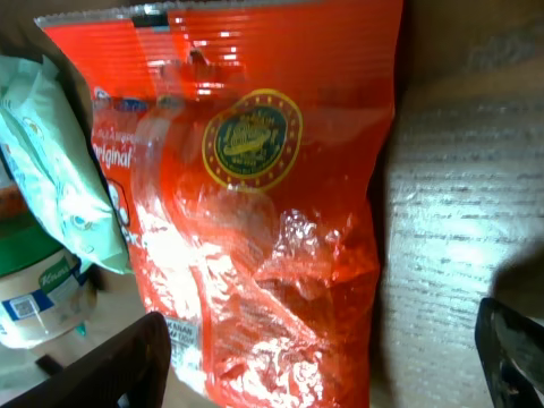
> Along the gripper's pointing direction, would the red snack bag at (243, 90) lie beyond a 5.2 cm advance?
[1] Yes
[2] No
2
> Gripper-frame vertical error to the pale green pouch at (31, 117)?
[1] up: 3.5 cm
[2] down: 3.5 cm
1
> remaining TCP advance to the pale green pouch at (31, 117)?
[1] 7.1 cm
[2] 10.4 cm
2
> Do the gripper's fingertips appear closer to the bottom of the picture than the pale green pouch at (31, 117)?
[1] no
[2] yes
2
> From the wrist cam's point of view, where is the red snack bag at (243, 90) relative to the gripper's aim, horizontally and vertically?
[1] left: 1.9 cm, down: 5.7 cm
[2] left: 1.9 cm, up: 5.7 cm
2
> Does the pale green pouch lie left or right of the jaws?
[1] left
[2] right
1
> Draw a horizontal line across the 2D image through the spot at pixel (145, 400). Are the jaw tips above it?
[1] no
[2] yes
2
